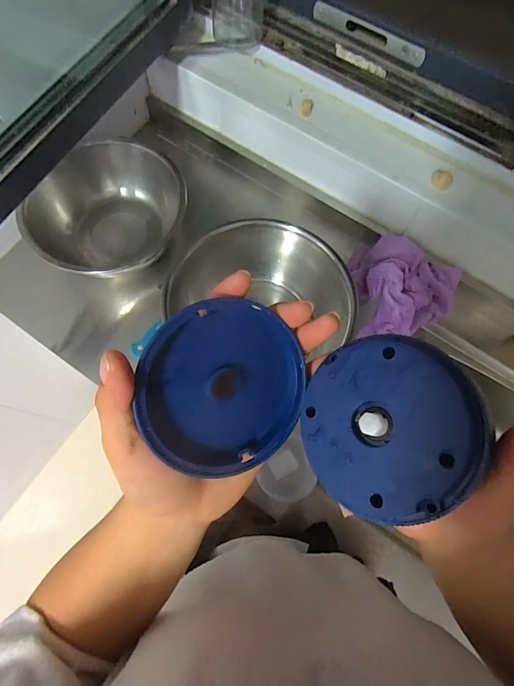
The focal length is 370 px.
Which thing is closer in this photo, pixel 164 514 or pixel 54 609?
pixel 164 514

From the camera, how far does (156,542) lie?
21.2cm

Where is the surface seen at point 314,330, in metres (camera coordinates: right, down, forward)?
(0.030, -0.006, 0.192)

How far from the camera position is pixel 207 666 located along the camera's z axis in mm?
187

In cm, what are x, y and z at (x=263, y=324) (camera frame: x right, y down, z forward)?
(0.3, -0.9, 19.0)

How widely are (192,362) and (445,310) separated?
1.867ft

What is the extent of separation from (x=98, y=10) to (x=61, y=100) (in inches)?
16.28

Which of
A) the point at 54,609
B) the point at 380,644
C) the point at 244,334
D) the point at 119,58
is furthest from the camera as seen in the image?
the point at 119,58

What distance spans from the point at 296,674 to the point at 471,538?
0.116 metres

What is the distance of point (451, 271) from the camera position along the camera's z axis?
611 mm

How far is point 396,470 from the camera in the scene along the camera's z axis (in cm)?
15.6

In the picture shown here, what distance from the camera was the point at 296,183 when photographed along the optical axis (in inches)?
26.94

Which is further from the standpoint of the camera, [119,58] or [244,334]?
[119,58]

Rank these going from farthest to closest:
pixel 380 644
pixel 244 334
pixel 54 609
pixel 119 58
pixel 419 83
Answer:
pixel 419 83 → pixel 119 58 → pixel 54 609 → pixel 380 644 → pixel 244 334

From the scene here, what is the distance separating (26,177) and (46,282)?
22.6 centimetres

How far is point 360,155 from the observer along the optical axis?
60.6 centimetres

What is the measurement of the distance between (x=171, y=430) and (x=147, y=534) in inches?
2.97

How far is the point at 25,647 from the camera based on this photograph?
22.4 centimetres

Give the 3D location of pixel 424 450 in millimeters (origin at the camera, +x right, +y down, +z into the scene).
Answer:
(68, 44, 151)

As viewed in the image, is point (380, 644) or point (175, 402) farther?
point (380, 644)

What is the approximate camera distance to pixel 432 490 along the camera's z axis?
14.6cm

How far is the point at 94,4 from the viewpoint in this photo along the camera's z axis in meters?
0.704

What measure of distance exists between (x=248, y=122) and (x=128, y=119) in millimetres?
256
